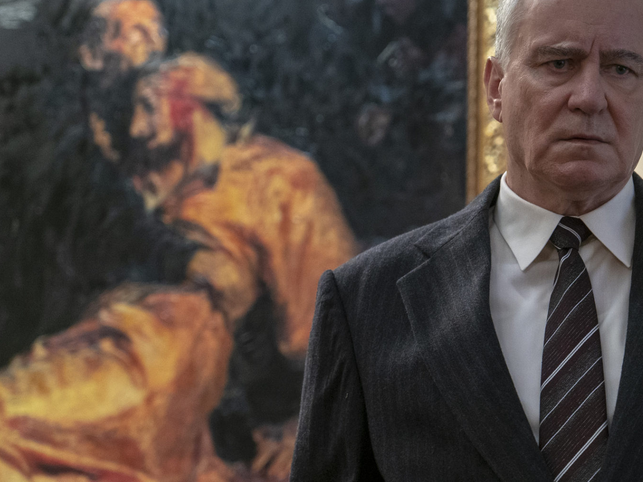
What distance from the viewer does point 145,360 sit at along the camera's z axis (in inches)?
189

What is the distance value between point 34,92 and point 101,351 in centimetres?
150

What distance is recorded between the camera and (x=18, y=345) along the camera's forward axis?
4725 mm

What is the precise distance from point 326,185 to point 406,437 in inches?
136

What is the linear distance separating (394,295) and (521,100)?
510mm

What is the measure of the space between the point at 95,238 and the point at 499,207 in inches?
130

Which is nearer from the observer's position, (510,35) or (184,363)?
(510,35)

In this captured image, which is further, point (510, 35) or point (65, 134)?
point (65, 134)

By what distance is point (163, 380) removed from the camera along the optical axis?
189 inches

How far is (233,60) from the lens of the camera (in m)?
5.10

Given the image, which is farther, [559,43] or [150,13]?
[150,13]

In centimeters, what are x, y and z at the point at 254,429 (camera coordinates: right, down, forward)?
(-37, 105, 483)

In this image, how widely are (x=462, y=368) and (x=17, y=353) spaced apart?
359 cm

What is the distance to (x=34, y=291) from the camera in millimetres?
4789

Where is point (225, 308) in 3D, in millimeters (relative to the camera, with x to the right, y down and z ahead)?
(-540, 378, 4895)

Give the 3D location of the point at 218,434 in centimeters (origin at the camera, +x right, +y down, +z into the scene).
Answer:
(-57, 106, 479)

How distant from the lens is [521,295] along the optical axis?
184 cm

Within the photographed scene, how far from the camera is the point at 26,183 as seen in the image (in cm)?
487

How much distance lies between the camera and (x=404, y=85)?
521cm

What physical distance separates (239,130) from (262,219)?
0.54 m

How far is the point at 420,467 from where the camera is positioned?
169 centimetres
